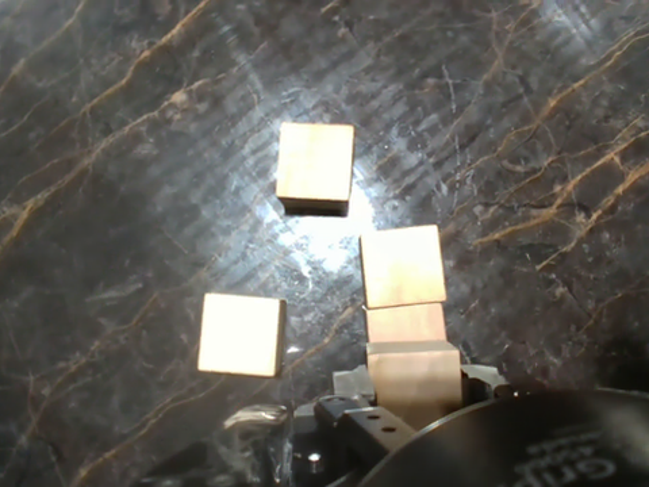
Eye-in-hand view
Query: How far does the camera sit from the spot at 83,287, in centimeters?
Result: I'd say 26.7 centimeters.
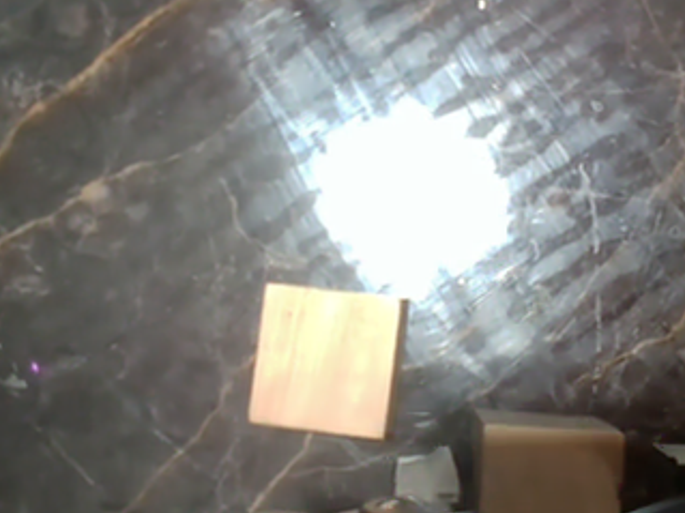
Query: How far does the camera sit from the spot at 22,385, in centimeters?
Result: I'd say 24.0 centimeters.
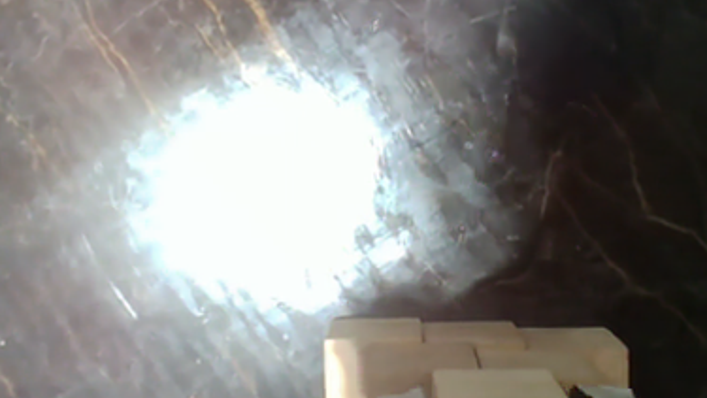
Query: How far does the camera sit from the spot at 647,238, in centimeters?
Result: I'd say 27.6 centimeters.
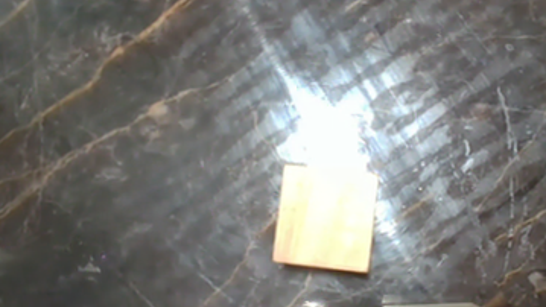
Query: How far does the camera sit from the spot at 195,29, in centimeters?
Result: I'd say 24.8 centimeters.
